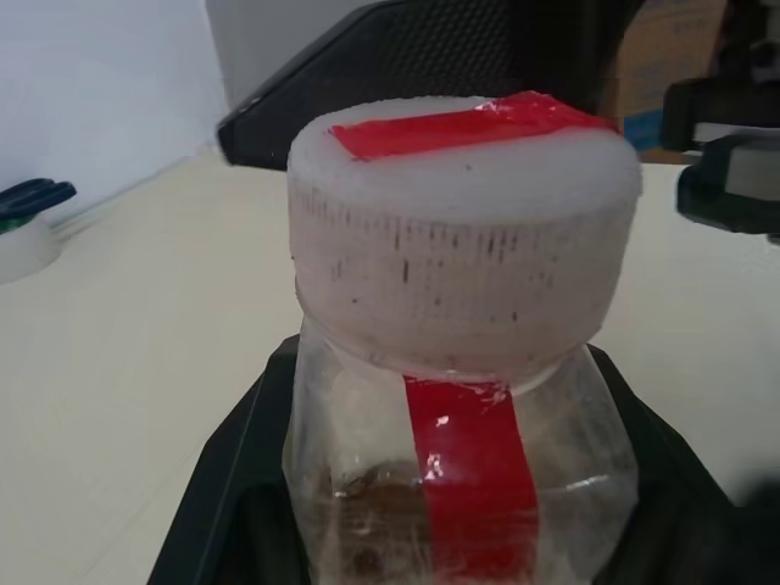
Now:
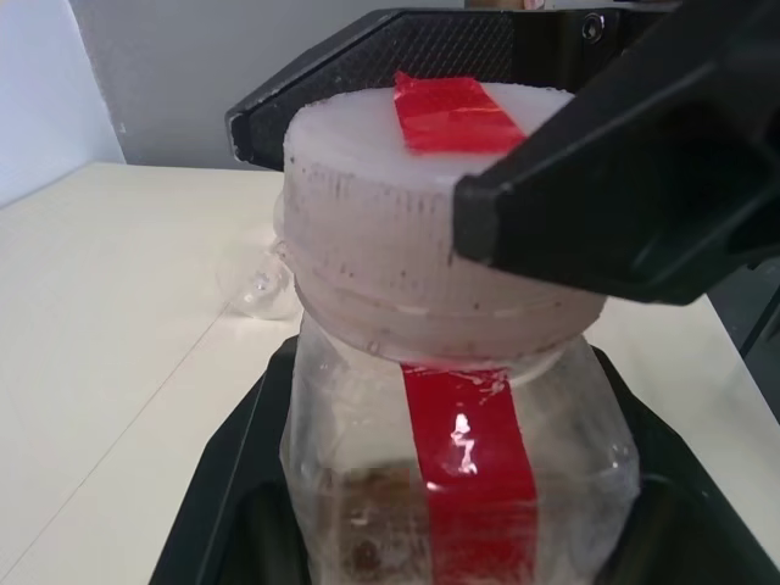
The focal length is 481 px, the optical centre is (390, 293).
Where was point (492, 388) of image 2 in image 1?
moved
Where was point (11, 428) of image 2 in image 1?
[126, 389]
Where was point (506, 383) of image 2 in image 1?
moved
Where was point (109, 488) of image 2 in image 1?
hidden
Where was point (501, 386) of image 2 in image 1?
moved
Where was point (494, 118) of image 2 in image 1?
moved
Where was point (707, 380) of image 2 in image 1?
out of view
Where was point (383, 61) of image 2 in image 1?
moved
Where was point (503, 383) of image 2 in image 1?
moved
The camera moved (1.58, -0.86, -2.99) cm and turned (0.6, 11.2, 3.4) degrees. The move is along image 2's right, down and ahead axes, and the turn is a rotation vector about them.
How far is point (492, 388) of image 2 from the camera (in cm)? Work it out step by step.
Match in image 1: it moved, so can't triangulate
Estimated depth ~ 6.0 cm
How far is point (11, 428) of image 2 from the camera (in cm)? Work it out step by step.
Match in image 1: (126, 389)
Lens distortion: too large to triangulate
Estimated depth ~ 31.3 cm
